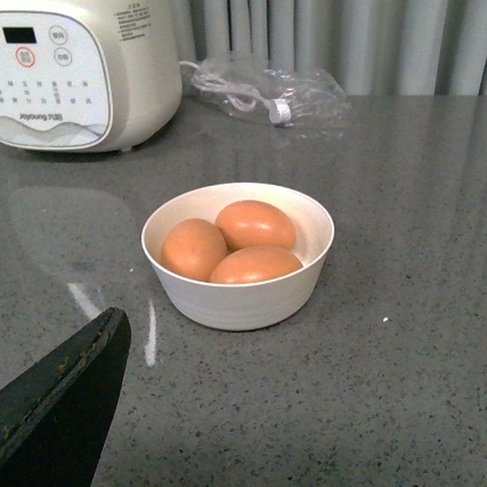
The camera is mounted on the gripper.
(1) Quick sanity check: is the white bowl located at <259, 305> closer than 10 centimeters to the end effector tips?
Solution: No.
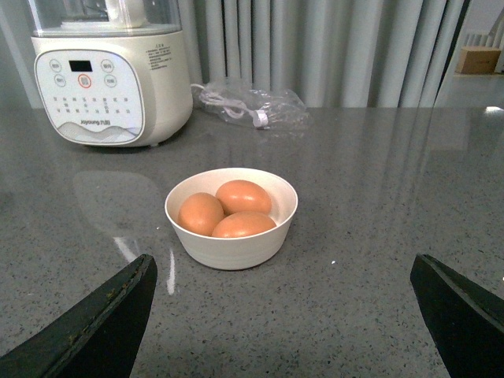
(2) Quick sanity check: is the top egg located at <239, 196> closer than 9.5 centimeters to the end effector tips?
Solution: No.
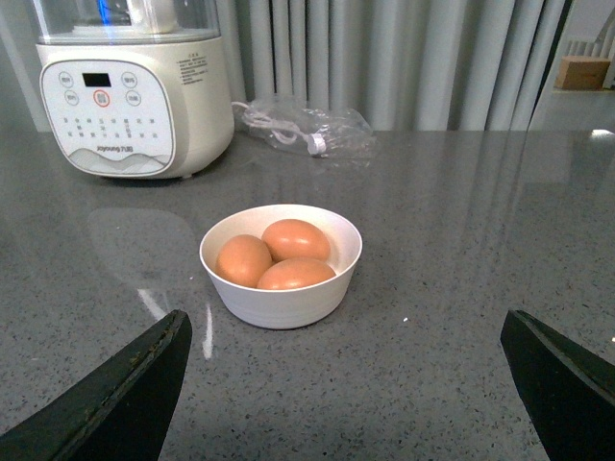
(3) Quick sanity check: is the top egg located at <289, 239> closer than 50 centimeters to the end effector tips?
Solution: Yes.
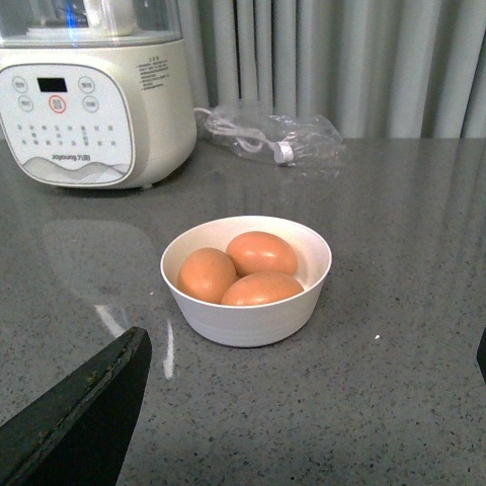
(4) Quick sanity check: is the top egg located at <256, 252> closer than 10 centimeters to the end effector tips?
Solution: No.
